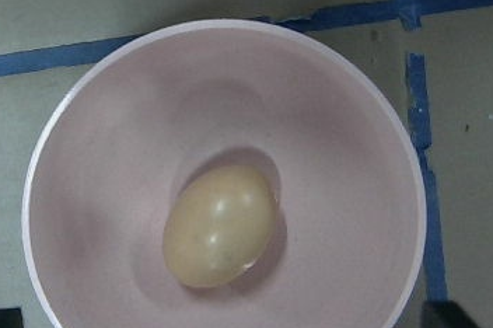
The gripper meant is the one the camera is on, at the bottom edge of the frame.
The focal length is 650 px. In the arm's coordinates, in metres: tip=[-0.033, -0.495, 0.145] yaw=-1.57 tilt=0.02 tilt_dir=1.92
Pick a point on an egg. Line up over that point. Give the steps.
Egg: pixel (221, 220)
Going straight down, the gripper lands at: (202, 196)
Offset right in the picture ≈ 0.008 m
Offset up in the picture ≈ -0.009 m
Picture right, in the arm's axes = (cos(yaw), sin(yaw)) = (cos(-1.57), sin(-1.57)) = (0.001, -1.000)
Picture up, in the arm's axes = (-sin(yaw), cos(yaw)) = (1.000, 0.001)
Move = offset right · picture right + offset up · picture up = 0.008 · (0.001, -1.000) + (-0.009) · (1.000, 0.001) = (-0.009, -0.008) m
Goal = tip + move = (-0.033, -0.495) + (-0.009, -0.008) = (-0.042, -0.503) m
Length of the move = √((-0.009)² + (-0.008)²) = 0.012 m
Lined up to begin with (within 0.02 m)? 0.012 < 0.02, so yes
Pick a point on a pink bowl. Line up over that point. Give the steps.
Pink bowl: pixel (196, 97)
Going straight down, the gripper lands at: (202, 196)
Offset right in the picture ≈ -0.002 m
Offset up in the picture ≈ 0.039 m
Picture right, in the arm's axes = (cos(yaw), sin(yaw)) = (cos(-1.57), sin(-1.57)) = (0.001, -1.000)
Picture up, in the arm's axes = (-sin(yaw), cos(yaw)) = (1.000, 0.001)
Move = offset right · picture right + offset up · picture up = -0.002 · (0.001, -1.000) + 0.039 · (1.000, 0.001) = (0.039, 0.002) m
Goal = tip + move = (-0.033, -0.495) + (0.039, 0.002) = (0.006, -0.493) m
Length of the move = √(0.039² + 0.002²) = 0.039 m
Lined up to begin with (within 0.02 m)? 0.039 ≥ 0.02, so no
